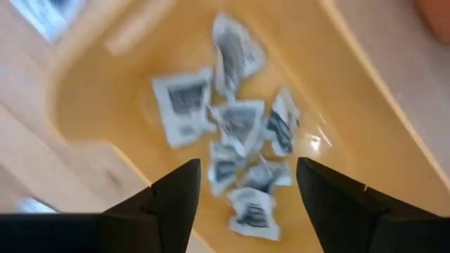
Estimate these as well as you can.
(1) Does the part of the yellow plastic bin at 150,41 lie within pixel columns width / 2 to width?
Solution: no
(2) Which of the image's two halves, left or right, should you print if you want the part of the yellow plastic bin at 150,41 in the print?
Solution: left
